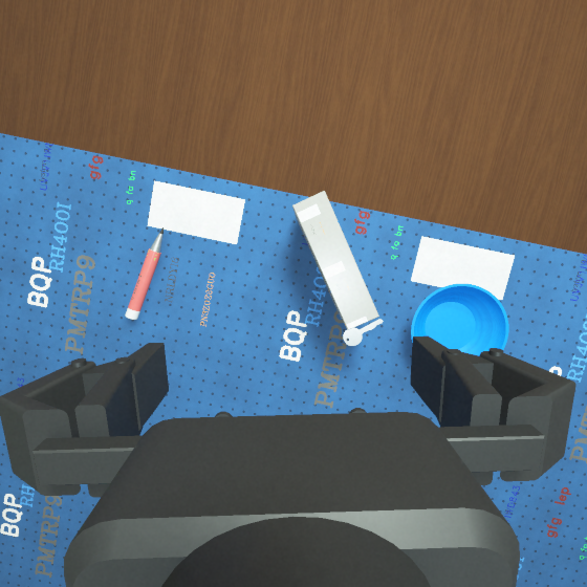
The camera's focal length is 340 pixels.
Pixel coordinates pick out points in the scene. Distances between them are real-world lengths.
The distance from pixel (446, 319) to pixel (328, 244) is 20.6 centimeters.
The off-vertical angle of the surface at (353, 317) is 90°.
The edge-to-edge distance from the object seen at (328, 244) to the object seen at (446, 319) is 5.7 centimeters.
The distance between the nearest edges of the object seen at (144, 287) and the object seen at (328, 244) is 17.0 centimeters.
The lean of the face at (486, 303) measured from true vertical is 37°.
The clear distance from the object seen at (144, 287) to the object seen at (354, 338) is 26.1 centimeters.
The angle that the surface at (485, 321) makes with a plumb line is 44°.
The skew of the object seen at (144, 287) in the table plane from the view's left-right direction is 68°.
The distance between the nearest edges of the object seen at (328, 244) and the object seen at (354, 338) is 2.3 centimeters.
